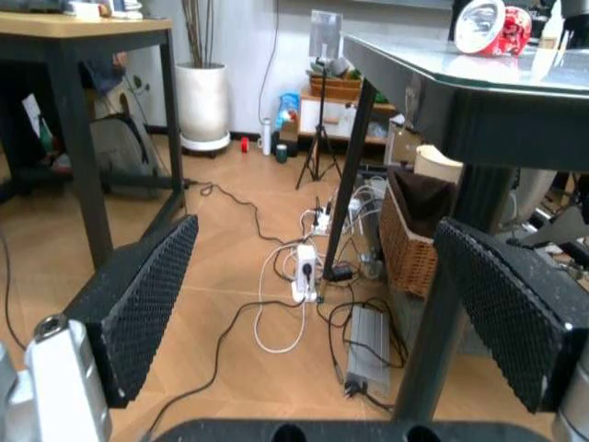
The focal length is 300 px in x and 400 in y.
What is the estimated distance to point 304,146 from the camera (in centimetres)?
248.4

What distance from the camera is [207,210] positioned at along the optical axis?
1683mm

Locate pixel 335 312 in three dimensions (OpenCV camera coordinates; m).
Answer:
(0.163, 0.272, 1.170)

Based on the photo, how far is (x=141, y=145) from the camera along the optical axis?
1595 mm

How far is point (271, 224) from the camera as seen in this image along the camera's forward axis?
5.306 ft

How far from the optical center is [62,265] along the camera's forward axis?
125.7 centimetres

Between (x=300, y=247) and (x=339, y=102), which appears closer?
(x=300, y=247)

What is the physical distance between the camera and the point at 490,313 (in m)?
0.09

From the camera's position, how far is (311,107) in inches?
86.11

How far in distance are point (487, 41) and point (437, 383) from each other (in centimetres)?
31.9

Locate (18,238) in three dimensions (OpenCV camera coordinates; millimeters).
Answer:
(-1285, 65, 1366)

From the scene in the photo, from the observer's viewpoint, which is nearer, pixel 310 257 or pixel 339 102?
pixel 310 257

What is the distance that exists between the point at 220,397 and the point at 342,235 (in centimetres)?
88.7

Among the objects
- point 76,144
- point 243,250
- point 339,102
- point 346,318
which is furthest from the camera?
point 339,102

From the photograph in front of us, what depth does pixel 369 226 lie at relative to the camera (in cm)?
141.7

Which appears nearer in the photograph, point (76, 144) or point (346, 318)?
point (76, 144)

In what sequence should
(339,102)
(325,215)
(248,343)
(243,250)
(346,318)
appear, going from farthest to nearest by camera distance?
(339,102)
(325,215)
(243,250)
(346,318)
(248,343)

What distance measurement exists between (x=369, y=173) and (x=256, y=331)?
1112 millimetres

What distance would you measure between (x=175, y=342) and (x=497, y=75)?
1043 millimetres

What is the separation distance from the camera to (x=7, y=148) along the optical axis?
156.6 centimetres

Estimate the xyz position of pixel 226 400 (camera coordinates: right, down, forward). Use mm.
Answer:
(-200, 400, 877)

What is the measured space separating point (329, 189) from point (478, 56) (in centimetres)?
161.1
